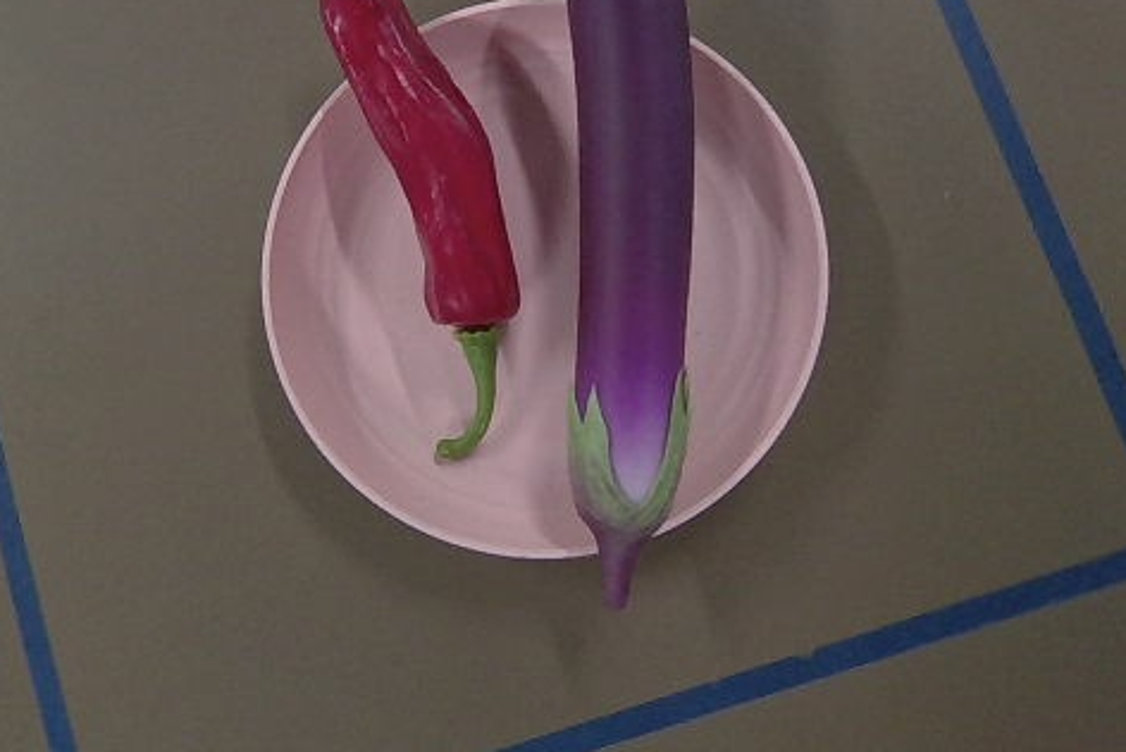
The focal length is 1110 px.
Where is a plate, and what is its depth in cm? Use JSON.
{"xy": [373, 378], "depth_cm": 41.3}
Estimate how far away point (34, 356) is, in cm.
43.7
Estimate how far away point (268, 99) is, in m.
0.444
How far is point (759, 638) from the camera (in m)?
0.390
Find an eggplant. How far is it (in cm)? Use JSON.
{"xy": [628, 15], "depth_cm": 36.2}
